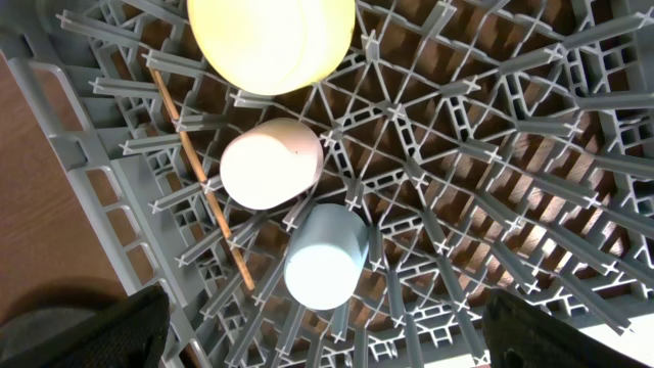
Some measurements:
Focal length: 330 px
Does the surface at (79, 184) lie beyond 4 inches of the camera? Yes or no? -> Yes.
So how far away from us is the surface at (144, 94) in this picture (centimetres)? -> About 32.0 centimetres from the camera.
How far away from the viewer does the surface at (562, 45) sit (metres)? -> Approximately 0.272 metres.
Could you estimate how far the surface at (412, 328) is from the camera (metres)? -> The camera is 0.334 metres from the surface at (412, 328).
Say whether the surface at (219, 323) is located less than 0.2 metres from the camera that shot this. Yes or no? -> No.
